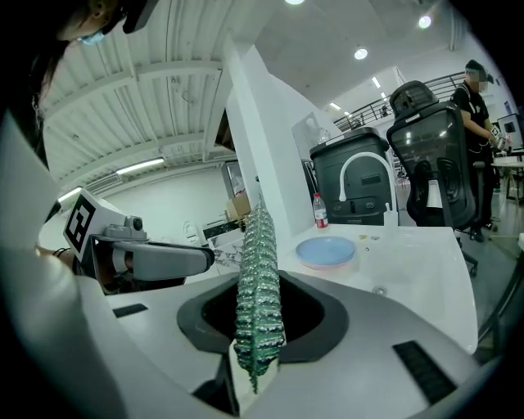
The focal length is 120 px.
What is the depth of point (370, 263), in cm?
32.8
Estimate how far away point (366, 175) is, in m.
0.627
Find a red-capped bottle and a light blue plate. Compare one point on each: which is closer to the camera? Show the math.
Red-capped bottle: pixel (320, 210), depth ~ 62.5 cm
Light blue plate: pixel (326, 250), depth ~ 50.8 cm
Compare the depths: 50.8 < 62.5
Closer to the camera: light blue plate
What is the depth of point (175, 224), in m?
3.325
